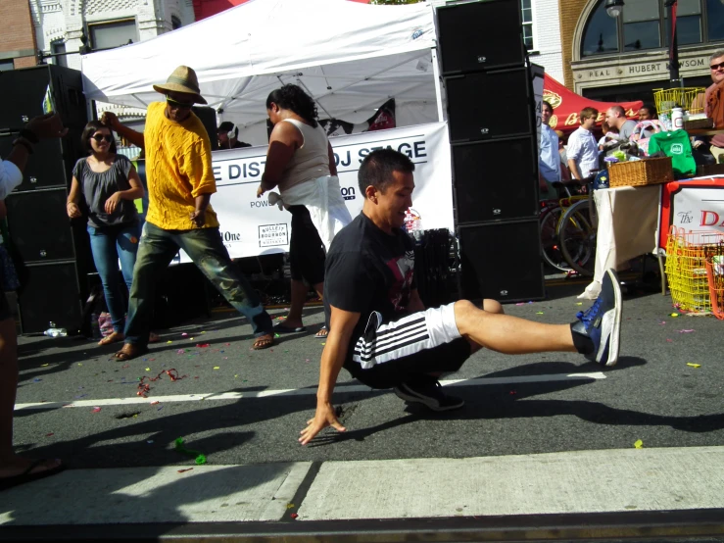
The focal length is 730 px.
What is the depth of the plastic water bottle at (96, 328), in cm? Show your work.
Opposite edges: (94, 312), (97, 340)
Physical size ≈ 26.5 cm
Size in the image = √((97 − 94)² + (340 − 312)²) = 28 px
Depth = focal length × physical size ÷ size in the image = 730 × 26.5 ÷ 28 = 690.9 cm
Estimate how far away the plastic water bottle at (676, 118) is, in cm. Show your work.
Opposite edges: (677, 107), (677, 129)
Physical size ≈ 22.5 cm
Size in the image = 129 − 107 = 22 px
Depth = focal length × physical size ÷ size in the image = 730 × 22.5 ÷ 22 = 746.6 cm
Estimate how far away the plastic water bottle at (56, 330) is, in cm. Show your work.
Opposite edges: (49, 325), (67, 336)
Physical size ≈ 21.0 cm
Size in the image = √((67 − 49)² + (336 − 325)²) = 21 px
Depth = focal length × physical size ÷ size in the image = 730 × 21.0 ÷ 21 = 730.0 cm
